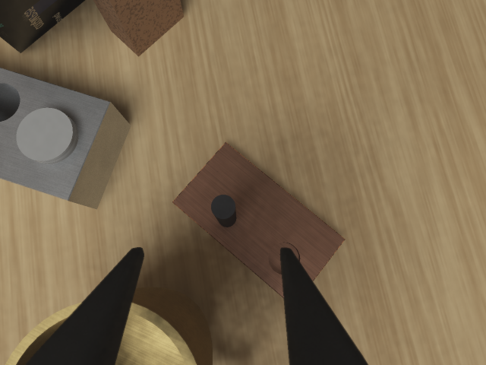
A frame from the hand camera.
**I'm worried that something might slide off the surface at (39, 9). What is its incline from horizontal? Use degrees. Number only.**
61

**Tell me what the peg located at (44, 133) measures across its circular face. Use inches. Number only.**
1.3

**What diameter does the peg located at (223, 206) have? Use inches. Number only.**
0.5

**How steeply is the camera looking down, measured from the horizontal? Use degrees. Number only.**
79

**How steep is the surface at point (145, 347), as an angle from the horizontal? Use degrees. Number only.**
0

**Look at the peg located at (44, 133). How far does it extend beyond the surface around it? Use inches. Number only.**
0.3

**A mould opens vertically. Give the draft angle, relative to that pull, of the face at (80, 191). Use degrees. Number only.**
0

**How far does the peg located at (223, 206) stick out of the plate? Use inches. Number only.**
2.4

